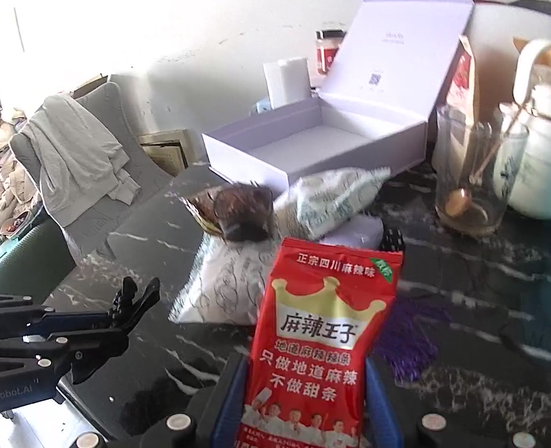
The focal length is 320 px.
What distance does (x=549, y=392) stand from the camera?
0.130 m

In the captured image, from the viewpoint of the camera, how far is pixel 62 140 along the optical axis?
831 mm

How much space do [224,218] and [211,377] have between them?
0.121 metres

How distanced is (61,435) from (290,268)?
25.5 cm

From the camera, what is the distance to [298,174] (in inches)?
11.72

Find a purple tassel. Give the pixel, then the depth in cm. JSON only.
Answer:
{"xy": [409, 334], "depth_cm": 19.9}

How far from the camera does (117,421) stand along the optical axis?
18.1cm

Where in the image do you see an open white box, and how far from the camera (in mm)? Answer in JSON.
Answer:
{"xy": [321, 138], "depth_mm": 498}

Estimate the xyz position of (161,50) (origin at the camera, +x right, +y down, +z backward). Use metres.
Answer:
(-0.392, -0.603, -0.915)

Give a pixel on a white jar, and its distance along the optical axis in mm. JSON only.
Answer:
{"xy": [543, 154], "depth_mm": 222}

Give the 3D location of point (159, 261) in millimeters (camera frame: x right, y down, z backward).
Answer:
(-125, 36, -324)

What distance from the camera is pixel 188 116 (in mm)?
1036

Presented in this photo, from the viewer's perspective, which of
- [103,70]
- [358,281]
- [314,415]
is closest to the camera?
[314,415]

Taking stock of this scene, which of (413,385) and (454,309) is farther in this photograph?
(454,309)

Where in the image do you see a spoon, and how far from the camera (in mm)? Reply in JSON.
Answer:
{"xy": [476, 174], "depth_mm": 231}

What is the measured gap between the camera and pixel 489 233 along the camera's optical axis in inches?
10.27

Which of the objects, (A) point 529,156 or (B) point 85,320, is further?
(A) point 529,156

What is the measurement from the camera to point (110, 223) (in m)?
0.930

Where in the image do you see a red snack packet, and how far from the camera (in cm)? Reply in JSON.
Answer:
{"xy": [311, 375], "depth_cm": 9.7}

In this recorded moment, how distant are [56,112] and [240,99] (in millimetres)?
619

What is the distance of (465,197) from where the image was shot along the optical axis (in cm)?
25.2

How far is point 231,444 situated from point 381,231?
0.613ft
